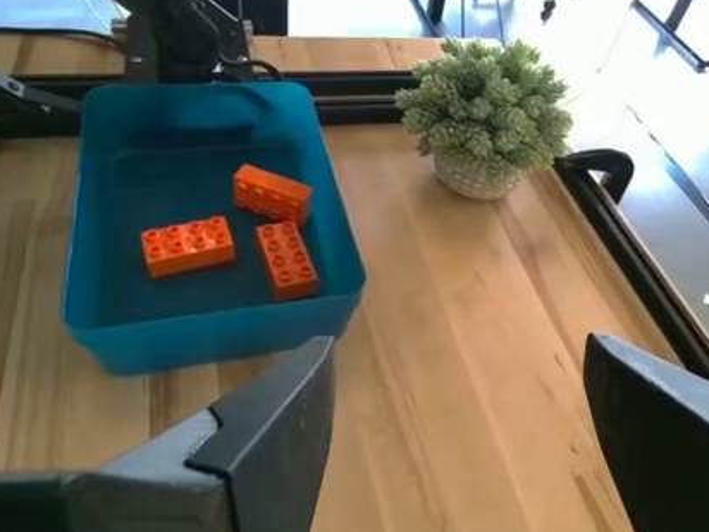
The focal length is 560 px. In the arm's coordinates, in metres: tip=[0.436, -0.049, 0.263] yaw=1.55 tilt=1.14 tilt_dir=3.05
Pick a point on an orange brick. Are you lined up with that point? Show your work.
Orange brick: at (190, 245)
Spot straight below the gripper: below the image
Offset right in the image ≈ -0.149 m
Offset up in the image ≈ 0.245 m
Image right, in the arm's axes = (cos(yaw), sin(yaw)) = (cos(1.55), sin(1.55)) = (0.021, 1.000)
Image up, in the arm's axes = (-sin(yaw), cos(yaw)) = (-1.000, 0.021)
Move = offset right × image right + offset up × image up = -0.149 × (0.021, 1.000) + 0.245 × (-1.000, 0.021) = (-0.248, -0.144) m
Target = tip + move = (0.436, -0.049) + (-0.248, -0.144) = (0.188, -0.193) m
Length of the move = √((-0.248)² + (-0.144)²) = 0.287 m
Lined up (within 0.02 m)? 0.287 ≥ 0.02, so no
